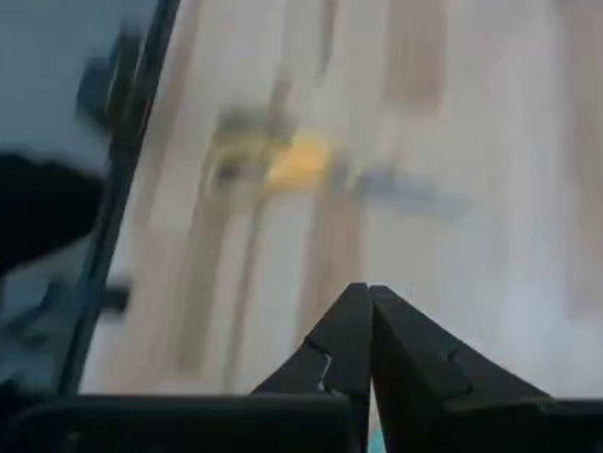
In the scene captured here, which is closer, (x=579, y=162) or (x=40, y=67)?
(x=579, y=162)

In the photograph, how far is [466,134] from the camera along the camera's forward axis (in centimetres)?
33.9

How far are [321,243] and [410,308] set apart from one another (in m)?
0.236

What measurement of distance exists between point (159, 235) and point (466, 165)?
23.1cm

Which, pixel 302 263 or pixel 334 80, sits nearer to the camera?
pixel 302 263

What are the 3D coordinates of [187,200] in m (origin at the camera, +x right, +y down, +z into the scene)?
(-0.085, -0.019, 0.350)

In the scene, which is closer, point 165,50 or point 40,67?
point 165,50

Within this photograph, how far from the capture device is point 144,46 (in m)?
0.373

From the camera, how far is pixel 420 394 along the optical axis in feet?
0.213

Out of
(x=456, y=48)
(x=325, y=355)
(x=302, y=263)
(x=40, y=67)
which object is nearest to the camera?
(x=325, y=355)

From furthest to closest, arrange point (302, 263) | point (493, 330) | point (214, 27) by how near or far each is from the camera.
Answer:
point (214, 27) > point (302, 263) > point (493, 330)

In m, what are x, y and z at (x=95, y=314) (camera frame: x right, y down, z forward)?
(-0.144, 0.062, 0.330)

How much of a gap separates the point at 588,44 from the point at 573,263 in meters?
0.182

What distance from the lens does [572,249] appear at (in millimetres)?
301

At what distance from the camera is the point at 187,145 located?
1.199ft

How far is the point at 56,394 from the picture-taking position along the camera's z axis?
0.316 meters

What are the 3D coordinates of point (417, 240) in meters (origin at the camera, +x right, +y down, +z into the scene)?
(0.081, 0.010, 0.318)

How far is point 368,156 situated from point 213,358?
180mm

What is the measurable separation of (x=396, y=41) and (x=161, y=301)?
0.898 feet

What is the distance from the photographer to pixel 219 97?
37.7 centimetres

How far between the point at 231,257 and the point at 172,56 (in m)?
0.190

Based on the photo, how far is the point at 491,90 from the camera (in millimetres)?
348

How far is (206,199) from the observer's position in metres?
0.349
